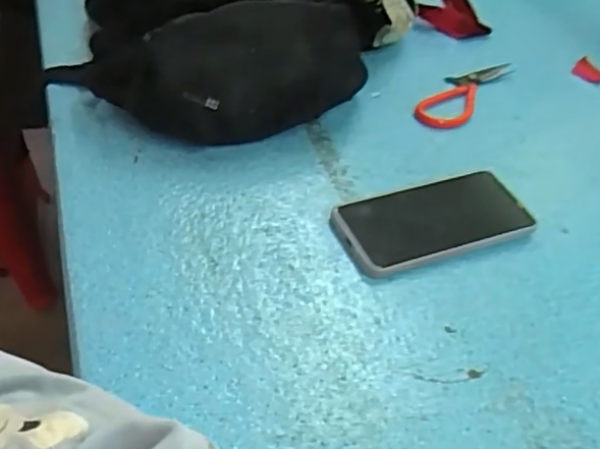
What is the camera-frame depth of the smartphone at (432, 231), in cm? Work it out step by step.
Edge pixels: (344, 248), (516, 198)
True size parallel to the image plane ≈ 15.2 cm
Size in pixels = √((516 − 344)² + (248 − 198)²) = 179 px
Focal length ≈ 640 px
Distance from the camera = focal length × true size / size in pixels = 640 × 15.2 / 179 = 54.3 cm
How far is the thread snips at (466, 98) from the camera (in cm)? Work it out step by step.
Edge pixels: (428, 129), (508, 64)
True size parallel to the image plane ≈ 11.0 cm
Size in pixels = √((508 − 428)² + (129 − 64)²) = 103 px
Distance from the camera = focal length × true size / size in pixels = 640 × 11.0 / 103 = 68.3 cm
